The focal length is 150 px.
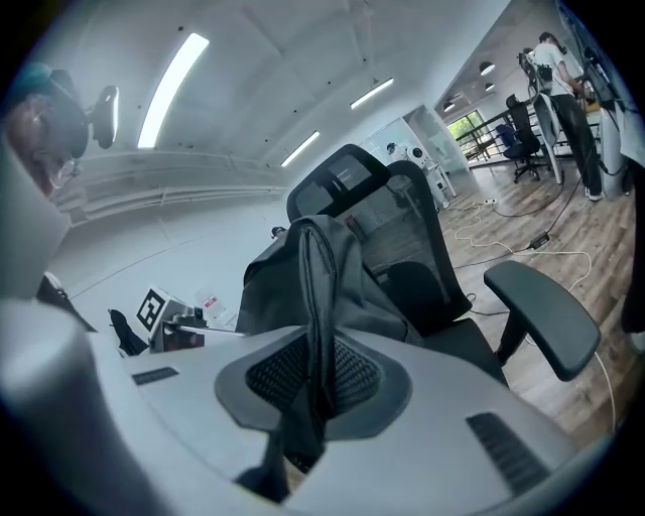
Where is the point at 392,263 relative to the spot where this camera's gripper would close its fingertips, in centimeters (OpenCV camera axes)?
(23.3, -2.3, 36.2)

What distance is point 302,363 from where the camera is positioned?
0.309 ft

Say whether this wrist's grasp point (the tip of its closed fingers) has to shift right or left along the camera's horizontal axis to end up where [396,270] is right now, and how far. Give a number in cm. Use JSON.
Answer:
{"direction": "right", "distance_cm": 24.7}

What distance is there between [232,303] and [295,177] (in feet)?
13.651

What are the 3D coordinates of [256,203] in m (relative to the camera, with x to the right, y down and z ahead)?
(-1.794, -1.389, 3.834)

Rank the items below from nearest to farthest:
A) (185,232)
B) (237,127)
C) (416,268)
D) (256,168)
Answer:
(416,268) → (185,232) → (237,127) → (256,168)

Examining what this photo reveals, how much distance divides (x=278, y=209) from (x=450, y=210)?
4.396m

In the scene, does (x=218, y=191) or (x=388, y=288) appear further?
(x=218, y=191)

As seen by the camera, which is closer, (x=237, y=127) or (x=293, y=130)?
(x=237, y=127)

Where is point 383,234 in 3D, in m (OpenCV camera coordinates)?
(0.193, -0.063, 0.463)

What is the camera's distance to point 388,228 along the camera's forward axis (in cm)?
45.2

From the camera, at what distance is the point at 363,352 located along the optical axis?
0.239 ft

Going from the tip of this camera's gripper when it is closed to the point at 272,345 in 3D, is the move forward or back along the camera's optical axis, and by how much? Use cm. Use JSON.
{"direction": "back", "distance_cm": 3.3}

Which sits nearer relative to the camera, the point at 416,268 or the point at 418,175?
the point at 418,175

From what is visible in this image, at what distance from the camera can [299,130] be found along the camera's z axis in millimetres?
3433

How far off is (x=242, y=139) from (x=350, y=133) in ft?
9.730

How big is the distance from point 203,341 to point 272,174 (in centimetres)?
525.7

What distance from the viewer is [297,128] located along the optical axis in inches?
131.82

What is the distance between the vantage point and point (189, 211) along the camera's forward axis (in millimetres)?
2228

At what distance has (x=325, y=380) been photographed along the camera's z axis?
0.091 m

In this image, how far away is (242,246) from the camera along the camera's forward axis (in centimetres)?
291.9

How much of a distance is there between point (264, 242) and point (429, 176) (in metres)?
3.798

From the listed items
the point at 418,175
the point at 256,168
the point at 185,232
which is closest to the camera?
the point at 418,175

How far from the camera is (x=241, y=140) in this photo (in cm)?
277.8

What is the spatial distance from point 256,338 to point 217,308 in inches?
99.15

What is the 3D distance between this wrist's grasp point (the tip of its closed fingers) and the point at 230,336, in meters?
0.144

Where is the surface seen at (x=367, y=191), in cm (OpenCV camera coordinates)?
(13.9, -19.4, 44.7)
